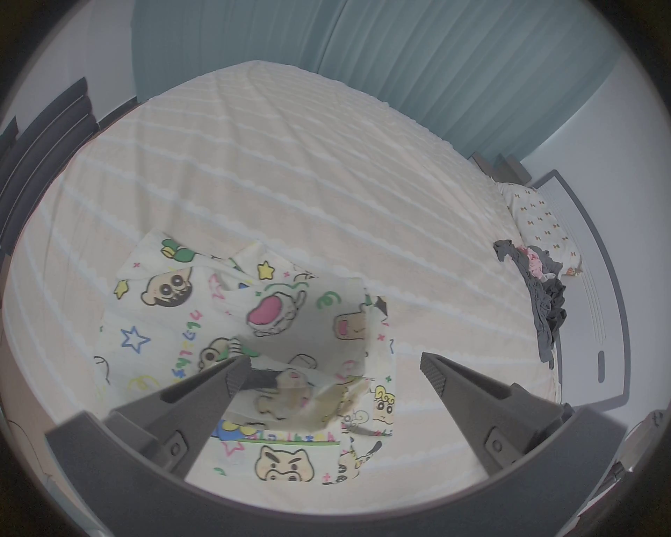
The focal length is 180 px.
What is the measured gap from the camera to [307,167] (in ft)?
0.98

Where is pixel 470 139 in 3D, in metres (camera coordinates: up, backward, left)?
(0.997, -0.998, -1.052)

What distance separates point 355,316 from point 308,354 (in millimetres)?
54

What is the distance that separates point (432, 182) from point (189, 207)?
0.57 m

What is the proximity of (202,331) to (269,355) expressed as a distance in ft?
0.20

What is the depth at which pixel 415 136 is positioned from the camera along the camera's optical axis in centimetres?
61.7

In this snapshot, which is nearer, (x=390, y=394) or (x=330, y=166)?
(x=390, y=394)

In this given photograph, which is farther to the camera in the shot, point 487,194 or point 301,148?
point 487,194

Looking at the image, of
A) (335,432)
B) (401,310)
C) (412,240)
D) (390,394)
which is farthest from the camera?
(412,240)

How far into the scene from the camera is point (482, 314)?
315 mm

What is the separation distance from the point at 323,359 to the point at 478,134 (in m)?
1.77

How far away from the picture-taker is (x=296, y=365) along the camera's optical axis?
0.15m

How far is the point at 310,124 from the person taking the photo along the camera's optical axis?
1.222ft

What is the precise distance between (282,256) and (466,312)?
342 millimetres

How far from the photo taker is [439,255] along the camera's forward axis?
0.33m

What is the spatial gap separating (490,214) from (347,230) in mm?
705

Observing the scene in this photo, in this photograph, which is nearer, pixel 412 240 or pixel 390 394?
pixel 390 394

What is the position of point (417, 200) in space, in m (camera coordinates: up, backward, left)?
(0.158, -0.383, -0.195)

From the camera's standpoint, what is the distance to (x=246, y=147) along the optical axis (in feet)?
0.89

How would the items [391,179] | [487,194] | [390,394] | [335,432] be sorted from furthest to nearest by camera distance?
[487,194], [391,179], [390,394], [335,432]

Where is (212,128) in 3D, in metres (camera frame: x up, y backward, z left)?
(0.287, -0.266, 0.249)

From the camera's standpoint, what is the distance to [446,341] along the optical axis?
9.98 inches

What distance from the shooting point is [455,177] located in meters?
0.58
